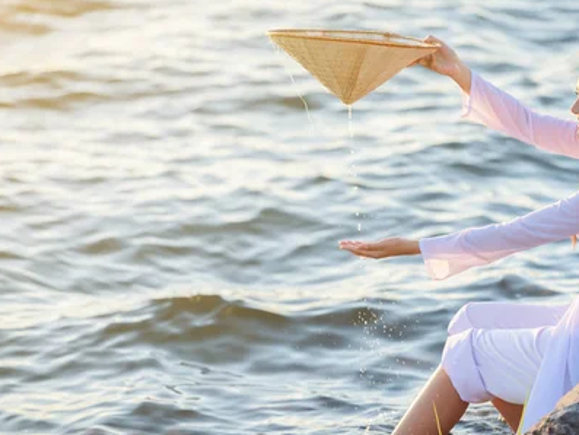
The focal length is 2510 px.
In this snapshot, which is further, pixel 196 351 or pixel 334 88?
pixel 196 351

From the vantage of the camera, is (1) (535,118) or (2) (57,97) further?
(2) (57,97)

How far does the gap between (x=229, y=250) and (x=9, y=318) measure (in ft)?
10.5

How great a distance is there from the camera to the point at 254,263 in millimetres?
20289

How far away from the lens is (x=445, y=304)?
18.2 m

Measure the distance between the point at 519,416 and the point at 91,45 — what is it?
1965 centimetres

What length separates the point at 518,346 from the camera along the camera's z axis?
1094 centimetres

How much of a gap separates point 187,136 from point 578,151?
13.3 m

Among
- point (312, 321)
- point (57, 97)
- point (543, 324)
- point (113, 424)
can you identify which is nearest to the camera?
point (543, 324)

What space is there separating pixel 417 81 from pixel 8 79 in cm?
474

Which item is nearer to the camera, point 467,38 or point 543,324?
point 543,324

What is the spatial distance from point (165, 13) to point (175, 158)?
8.51 m

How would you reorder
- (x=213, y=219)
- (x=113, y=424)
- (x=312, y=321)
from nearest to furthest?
(x=113, y=424) < (x=312, y=321) < (x=213, y=219)

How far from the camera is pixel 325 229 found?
21.6 m

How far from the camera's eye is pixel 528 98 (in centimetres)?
2736

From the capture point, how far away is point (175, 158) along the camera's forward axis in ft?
80.0

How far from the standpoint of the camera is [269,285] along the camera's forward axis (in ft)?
63.4

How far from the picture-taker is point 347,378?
53.5 feet

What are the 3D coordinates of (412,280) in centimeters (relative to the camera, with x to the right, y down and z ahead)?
(95, 49, 1937)

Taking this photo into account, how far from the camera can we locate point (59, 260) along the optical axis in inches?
801

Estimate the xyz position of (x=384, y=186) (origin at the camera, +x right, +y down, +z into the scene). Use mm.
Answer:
(879, -291, 23296)

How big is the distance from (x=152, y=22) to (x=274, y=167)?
8553 mm

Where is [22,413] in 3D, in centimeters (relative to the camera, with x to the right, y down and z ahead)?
(-161, 118, 1519)
